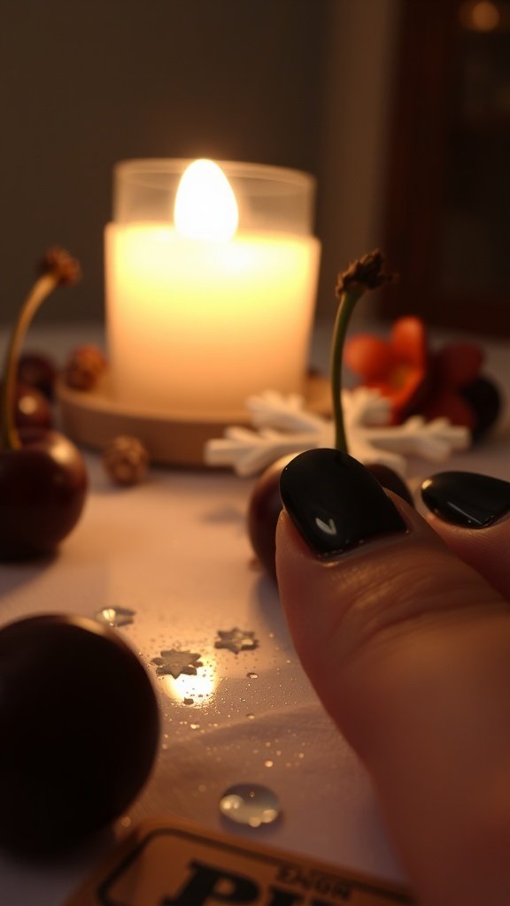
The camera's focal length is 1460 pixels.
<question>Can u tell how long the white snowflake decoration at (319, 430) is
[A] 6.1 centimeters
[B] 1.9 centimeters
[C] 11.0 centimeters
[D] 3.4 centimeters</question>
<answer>A</answer>
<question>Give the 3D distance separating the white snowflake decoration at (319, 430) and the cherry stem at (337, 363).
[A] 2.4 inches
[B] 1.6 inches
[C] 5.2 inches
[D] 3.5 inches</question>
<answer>A</answer>
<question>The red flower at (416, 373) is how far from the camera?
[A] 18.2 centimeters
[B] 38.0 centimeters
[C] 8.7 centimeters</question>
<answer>B</answer>
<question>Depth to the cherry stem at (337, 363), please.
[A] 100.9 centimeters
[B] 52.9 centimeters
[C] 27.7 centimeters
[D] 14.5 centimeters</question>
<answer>C</answer>
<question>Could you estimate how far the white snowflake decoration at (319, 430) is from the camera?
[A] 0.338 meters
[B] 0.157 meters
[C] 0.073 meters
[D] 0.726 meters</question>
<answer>A</answer>
